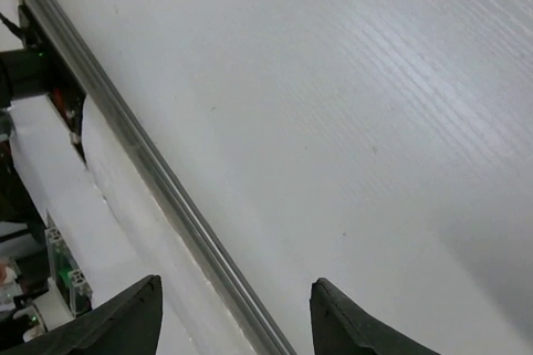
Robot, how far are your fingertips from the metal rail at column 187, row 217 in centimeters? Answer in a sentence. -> The gap from the gripper tips to the metal rail at column 187, row 217 is around 30.3 centimeters.
